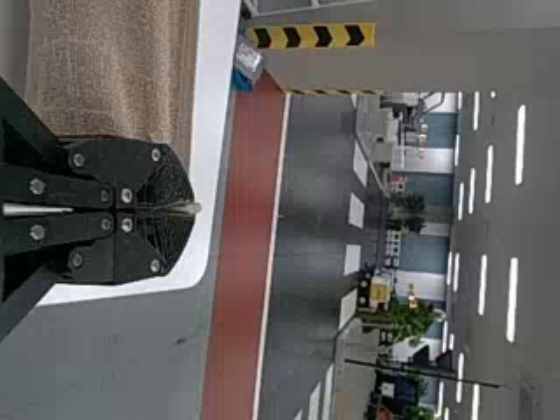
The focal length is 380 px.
Find the distance between the spot at <258, 119> and the camera.
Options: 1.5 meters | 2.7 meters
2.7 meters
how far apart the spot at <279, 385> and the spot at <557, 261>
Options: 3.3 meters | 7.9 meters | 5.1 meters | 12.2 meters
3.3 meters
What distance separates the spot at <522, 256> from the camera?
Options: 9.4 meters | 5.1 meters
5.1 meters
Say the depth of the spot at <343, 153>.
Options: 10.7 meters | 5.8 meters
5.8 meters
